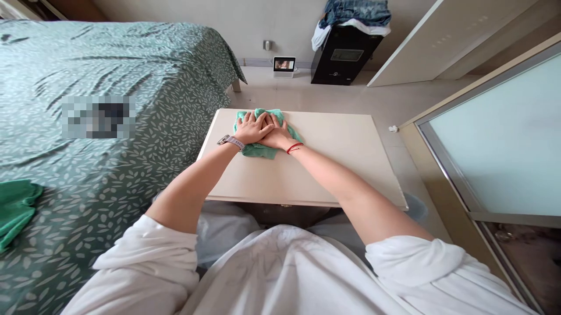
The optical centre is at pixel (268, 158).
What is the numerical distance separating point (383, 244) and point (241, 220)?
36.9cm

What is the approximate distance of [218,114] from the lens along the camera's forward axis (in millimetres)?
467

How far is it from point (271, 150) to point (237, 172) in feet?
0.396

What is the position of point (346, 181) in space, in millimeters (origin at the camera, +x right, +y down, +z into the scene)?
(135, 52, 236)

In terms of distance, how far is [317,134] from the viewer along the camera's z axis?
1.451 feet

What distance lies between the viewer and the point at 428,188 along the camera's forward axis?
1074mm

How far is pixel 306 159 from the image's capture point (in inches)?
12.05

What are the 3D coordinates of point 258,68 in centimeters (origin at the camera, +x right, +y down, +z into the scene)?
(-11.0, -127.7, 145.1)

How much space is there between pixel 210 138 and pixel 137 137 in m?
0.236

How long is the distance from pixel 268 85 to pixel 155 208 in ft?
5.387

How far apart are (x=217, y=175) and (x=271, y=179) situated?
13.6 centimetres

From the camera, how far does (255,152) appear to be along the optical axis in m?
0.385

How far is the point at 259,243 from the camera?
0.262 meters

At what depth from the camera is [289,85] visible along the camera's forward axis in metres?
1.475

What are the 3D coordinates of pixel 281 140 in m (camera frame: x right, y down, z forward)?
(0.034, -0.066, 0.367)

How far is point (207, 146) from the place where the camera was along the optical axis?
398 millimetres

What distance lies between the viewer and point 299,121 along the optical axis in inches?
18.09
